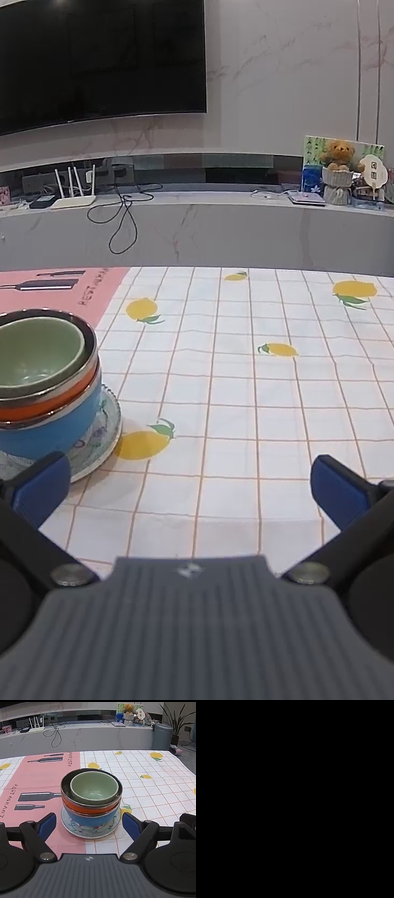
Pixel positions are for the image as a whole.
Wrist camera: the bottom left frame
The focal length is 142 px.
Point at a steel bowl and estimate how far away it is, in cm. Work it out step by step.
Location: (64, 787)
Edges: (60, 789), (121, 793)
Apparent span = √((121 - 60)² + (793 - 789)²) = 61 px
Physical span ≈ 12.2 cm
Depth = focal length · physical span / apparent span = 142 · 12.2 / 61 = 28.4 cm
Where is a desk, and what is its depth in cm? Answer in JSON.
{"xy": [155, 787], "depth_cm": 47.2}
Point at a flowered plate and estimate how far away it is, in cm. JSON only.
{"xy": [69, 825], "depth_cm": 31.7}
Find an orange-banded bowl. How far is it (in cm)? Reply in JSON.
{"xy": [88, 809], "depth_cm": 25.1}
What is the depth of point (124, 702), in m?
1.658
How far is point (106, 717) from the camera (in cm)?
181.1
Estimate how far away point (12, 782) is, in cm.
51.4
